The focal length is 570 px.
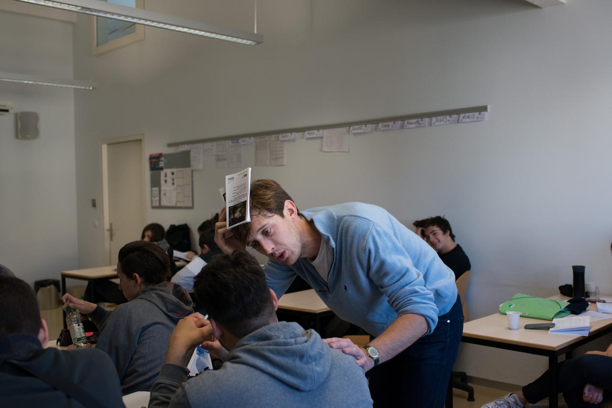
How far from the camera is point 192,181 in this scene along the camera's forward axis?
256 inches

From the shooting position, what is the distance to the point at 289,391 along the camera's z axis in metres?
1.13

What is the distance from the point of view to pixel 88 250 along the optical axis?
27.0ft

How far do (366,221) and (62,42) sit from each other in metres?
7.95

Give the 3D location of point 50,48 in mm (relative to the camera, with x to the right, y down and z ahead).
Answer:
(-3656, -2223, 8133)

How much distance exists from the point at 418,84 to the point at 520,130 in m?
0.90

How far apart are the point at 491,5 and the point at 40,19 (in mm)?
6573

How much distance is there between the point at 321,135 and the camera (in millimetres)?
5152

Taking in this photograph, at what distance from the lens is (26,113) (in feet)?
25.5

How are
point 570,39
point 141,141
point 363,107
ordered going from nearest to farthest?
point 570,39 → point 363,107 → point 141,141

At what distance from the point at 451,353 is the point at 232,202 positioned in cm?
86

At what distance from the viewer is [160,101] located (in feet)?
22.7

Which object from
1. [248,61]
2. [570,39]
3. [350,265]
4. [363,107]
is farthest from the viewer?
[248,61]

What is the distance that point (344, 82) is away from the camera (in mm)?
4977

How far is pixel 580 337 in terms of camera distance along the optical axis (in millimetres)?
2773

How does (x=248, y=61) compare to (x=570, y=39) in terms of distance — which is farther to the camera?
(x=248, y=61)

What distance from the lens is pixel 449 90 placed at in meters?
4.27

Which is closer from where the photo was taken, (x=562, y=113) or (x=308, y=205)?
(x=562, y=113)

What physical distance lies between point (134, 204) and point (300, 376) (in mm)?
6791

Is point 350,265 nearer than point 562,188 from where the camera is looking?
Yes

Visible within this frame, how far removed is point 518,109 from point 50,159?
261 inches

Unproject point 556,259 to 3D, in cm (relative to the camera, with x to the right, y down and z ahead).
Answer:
(169, 38, 382)

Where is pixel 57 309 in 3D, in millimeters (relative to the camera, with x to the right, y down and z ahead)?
(-3253, 1384, 7445)
